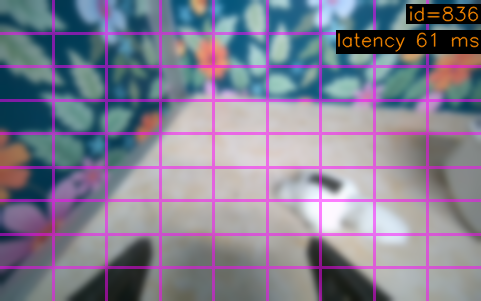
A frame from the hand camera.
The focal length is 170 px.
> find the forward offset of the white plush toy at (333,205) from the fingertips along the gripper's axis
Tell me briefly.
Around 6 cm forward.
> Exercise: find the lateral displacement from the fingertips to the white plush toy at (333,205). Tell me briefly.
From here, 10 cm to the right.
